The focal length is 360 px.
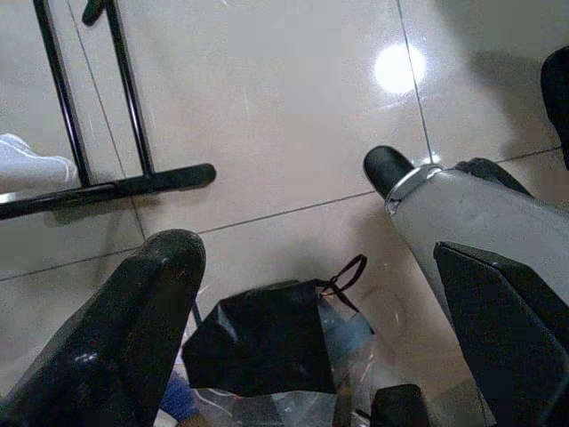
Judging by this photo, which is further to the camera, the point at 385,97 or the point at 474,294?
the point at 385,97

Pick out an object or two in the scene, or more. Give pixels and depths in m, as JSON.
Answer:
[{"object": "floor", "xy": [266, 115], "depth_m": 0.641}]

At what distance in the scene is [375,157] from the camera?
614 millimetres

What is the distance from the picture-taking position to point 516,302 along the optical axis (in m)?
0.070

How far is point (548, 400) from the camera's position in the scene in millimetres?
66

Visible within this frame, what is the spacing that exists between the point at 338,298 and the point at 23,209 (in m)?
0.541

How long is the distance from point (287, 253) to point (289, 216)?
7.5 centimetres

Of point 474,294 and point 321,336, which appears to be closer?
point 474,294

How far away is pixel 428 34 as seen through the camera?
56.5 cm

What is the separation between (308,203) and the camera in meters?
0.668

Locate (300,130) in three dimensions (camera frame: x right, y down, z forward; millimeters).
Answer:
(21, -148, 635)

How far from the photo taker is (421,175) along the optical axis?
266mm

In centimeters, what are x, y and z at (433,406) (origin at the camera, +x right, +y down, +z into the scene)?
(28.1, 37.2, 68.8)

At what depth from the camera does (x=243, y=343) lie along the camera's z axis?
0.538m

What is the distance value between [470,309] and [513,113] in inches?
23.66

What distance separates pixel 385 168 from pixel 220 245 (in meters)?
0.356

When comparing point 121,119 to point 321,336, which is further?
point 121,119

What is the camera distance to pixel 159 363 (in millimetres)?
74
